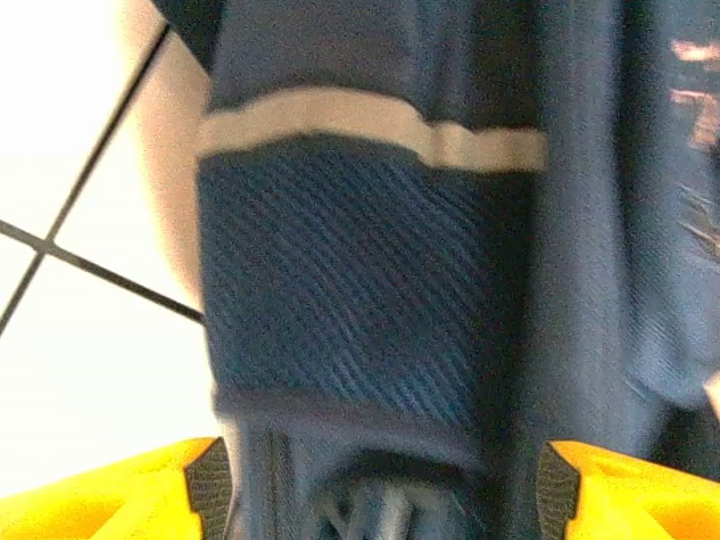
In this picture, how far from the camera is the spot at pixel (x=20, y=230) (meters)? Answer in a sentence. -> I'd say 0.15 m.
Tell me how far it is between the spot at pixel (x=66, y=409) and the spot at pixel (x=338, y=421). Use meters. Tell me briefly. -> Close to 0.09 m.
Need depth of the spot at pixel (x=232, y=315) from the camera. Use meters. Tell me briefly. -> Maybe 0.13 m.
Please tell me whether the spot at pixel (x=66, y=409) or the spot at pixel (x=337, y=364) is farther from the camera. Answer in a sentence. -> The farther one is the spot at pixel (x=66, y=409).
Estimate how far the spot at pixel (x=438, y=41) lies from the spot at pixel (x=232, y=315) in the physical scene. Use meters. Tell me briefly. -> About 0.09 m apart.
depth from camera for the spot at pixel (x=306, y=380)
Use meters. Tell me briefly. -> 0.13 m, roughly.
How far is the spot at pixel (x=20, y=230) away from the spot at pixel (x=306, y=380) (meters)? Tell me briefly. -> Somewhere around 0.10 m.
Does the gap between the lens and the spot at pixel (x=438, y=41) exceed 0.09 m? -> yep
